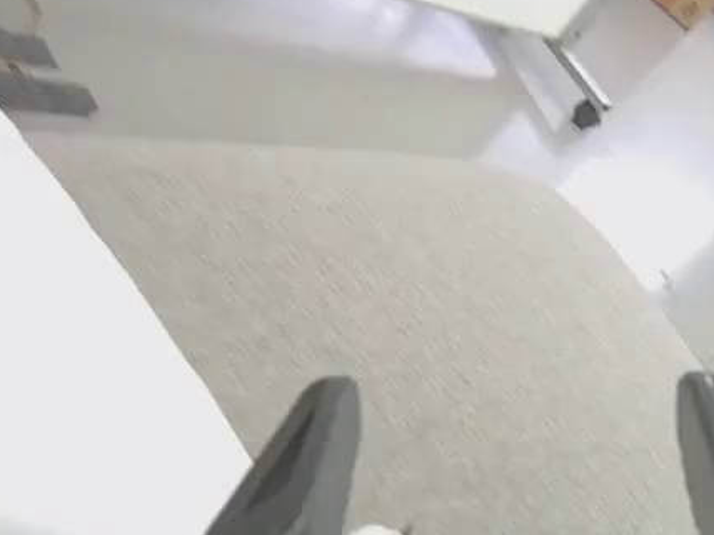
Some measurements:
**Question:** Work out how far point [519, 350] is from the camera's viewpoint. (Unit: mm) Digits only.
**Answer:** 461

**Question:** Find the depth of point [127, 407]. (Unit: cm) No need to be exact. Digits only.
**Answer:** 29

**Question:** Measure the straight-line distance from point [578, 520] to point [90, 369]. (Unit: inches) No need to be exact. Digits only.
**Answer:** 9

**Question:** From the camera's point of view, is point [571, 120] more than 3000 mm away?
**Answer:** no

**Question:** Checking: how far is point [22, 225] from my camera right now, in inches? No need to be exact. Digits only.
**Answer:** 13

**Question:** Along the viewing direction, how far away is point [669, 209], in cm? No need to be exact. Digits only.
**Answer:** 160

